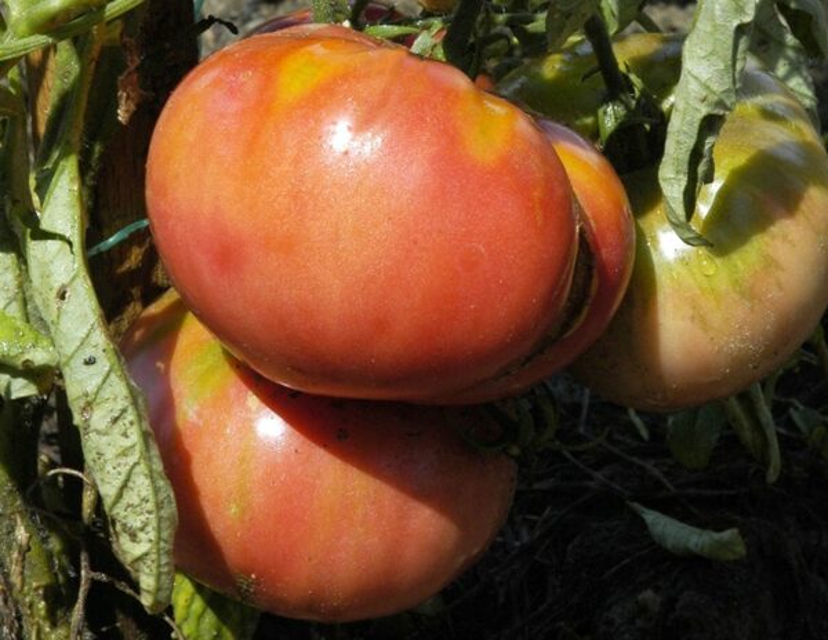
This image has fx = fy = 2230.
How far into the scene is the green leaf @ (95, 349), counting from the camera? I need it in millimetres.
about 526 mm
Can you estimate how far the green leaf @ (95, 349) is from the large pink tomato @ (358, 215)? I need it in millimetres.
about 80 mm
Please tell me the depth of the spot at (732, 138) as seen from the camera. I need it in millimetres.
about 588 mm
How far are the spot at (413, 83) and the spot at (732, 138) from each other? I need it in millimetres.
about 124 mm
